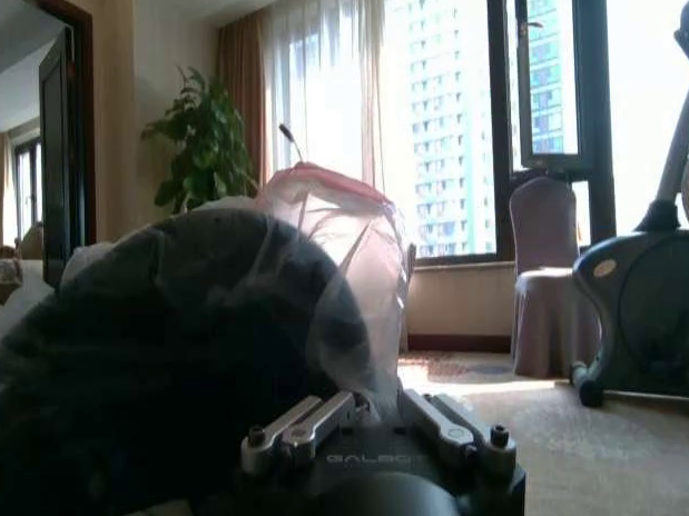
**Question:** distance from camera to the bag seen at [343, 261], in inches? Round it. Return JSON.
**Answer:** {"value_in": 8}

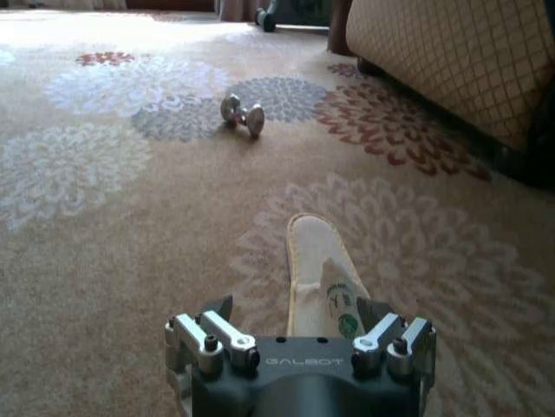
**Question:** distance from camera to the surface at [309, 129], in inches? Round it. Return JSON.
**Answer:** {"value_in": 28}

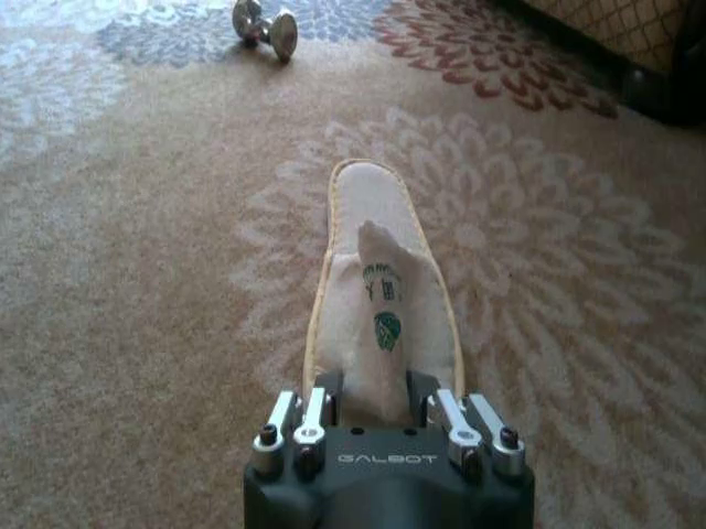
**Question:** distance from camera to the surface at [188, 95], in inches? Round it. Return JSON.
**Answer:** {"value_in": 19}

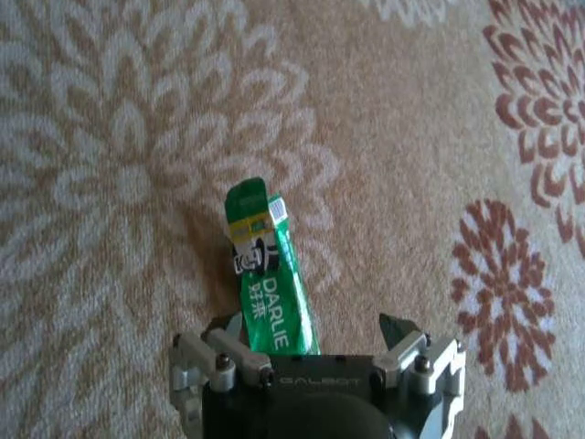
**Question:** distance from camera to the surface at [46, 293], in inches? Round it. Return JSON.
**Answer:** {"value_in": 9}

